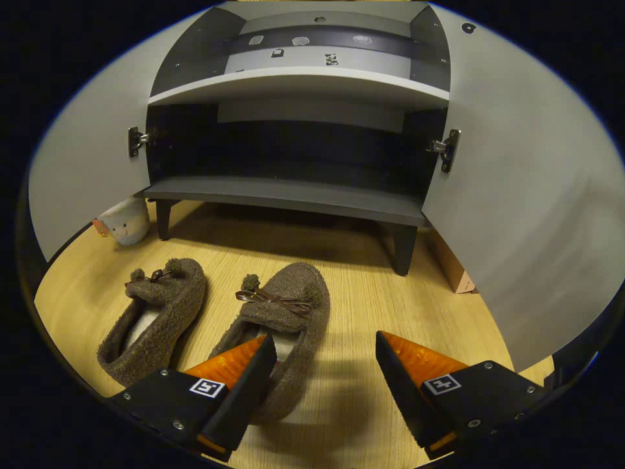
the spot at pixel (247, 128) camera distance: 45.0 centimetres
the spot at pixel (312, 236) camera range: 39.4 centimetres
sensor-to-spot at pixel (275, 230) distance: 40.1 centimetres
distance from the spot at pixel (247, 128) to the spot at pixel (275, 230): 31.9 centimetres
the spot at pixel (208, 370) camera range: 8.2 centimetres
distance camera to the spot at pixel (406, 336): 20.9 centimetres
